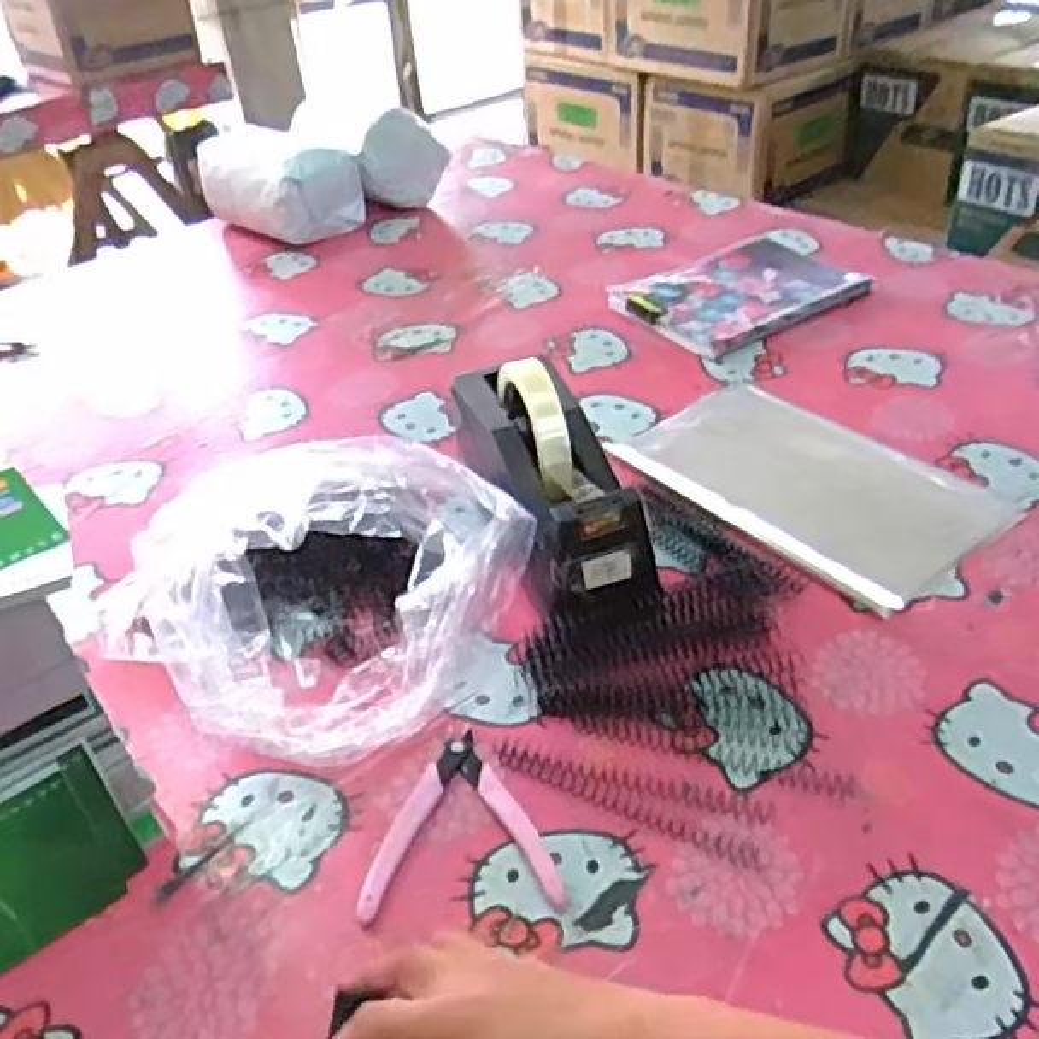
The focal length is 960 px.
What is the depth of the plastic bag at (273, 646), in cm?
57.2
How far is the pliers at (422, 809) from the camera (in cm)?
50.8
